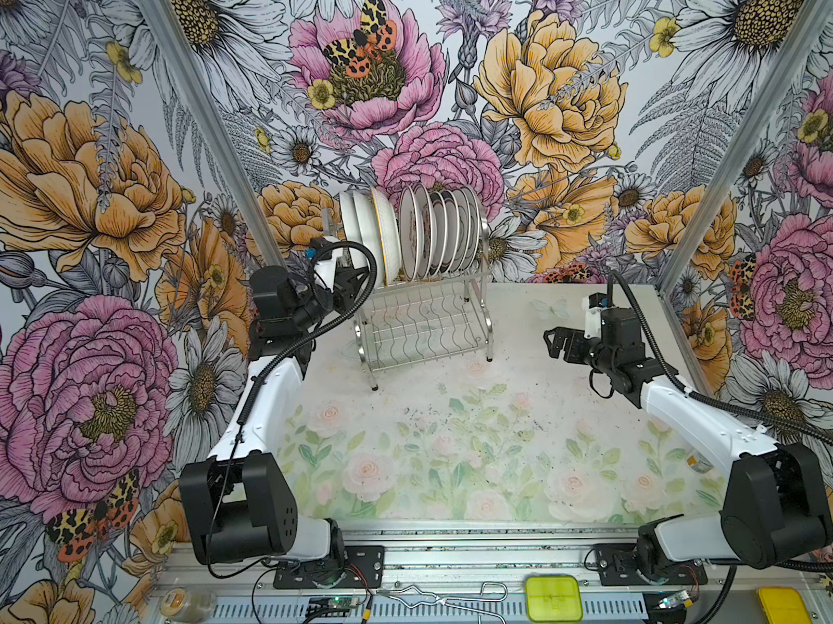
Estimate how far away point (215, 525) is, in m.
0.427
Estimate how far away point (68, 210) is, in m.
0.570
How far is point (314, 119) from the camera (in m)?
0.890
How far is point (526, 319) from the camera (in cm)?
117.4
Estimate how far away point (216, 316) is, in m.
0.916
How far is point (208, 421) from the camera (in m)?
0.883
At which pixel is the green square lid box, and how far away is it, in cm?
(559, 592), 72.8 cm
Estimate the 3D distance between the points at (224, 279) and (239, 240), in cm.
12.4
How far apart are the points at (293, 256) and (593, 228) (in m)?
0.883
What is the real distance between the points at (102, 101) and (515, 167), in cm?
78.8
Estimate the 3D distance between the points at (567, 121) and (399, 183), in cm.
42.8
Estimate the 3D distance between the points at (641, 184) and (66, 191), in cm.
113.5
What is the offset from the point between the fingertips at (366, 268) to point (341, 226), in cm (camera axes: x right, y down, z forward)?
-3.0, -6.7, -6.2
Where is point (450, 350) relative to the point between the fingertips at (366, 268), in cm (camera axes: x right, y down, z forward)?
15.6, 17.7, 25.3
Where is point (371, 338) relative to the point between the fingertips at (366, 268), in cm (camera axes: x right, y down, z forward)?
-5.9, 14.9, 30.9
